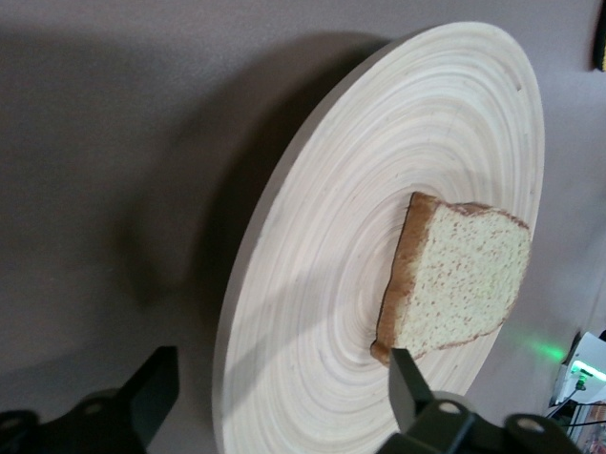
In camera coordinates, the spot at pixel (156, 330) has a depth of 15.9 centimetres.
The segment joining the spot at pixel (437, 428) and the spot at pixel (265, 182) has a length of 12.2 centimetres.
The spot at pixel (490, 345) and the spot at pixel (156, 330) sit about 30.2 centimetres from each other.
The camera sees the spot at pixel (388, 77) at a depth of 15.7 centimetres.
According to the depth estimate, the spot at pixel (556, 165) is 46.7 centimetres from the camera.
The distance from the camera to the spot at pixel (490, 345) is 33.6 centimetres.
